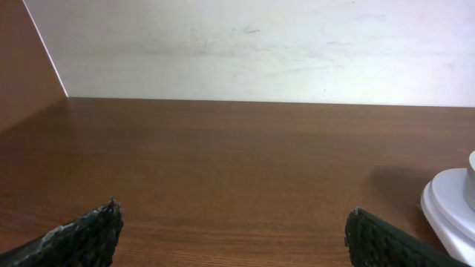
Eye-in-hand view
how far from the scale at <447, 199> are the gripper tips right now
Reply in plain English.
The fingertips are 30.2 centimetres from the scale at <447, 199>.
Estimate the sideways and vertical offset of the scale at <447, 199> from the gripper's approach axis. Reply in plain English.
The alignment correction needed for the scale at <447, 199> in the gripper's own frame is 24.1 centimetres to the right and 11.5 centimetres down.
